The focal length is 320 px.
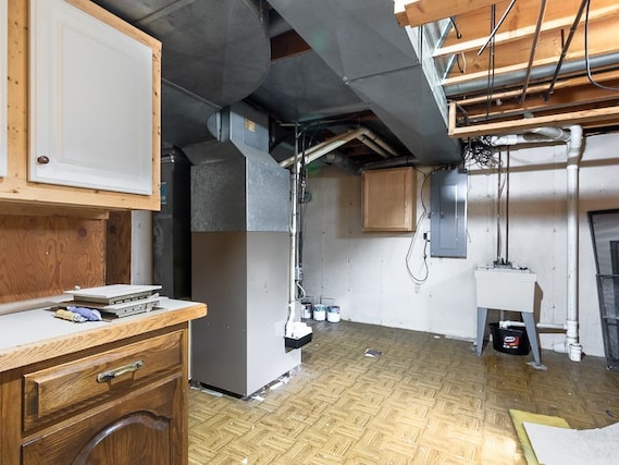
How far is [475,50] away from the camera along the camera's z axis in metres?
2.03

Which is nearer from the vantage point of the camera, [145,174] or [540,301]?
[145,174]

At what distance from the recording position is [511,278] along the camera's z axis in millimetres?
3248

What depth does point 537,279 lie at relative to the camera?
370 cm

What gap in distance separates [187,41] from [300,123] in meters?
1.65

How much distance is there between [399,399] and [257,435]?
1121 mm

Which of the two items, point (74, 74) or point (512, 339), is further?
point (512, 339)

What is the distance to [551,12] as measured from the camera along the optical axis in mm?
1699

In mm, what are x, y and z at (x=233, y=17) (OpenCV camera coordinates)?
(-323, -912, 1386)

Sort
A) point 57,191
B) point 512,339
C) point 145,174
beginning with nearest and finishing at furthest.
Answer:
1. point 57,191
2. point 145,174
3. point 512,339

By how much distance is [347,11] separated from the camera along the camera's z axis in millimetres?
1303

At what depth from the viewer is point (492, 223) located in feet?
12.8

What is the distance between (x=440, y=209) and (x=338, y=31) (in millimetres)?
3156

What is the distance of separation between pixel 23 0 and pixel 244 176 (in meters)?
1.49

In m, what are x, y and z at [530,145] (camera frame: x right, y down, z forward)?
(2.52, -0.99, 3.69)

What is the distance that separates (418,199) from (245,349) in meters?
3.02

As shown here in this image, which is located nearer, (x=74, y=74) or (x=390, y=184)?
(x=74, y=74)

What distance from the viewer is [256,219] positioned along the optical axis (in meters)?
2.48

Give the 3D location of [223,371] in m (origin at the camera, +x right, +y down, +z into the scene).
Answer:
(-0.67, 1.08, 2.53)

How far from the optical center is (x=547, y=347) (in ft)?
11.9

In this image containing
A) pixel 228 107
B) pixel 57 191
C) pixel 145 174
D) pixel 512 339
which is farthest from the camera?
pixel 512 339

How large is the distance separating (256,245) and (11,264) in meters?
1.48

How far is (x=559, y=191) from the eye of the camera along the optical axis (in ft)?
11.8
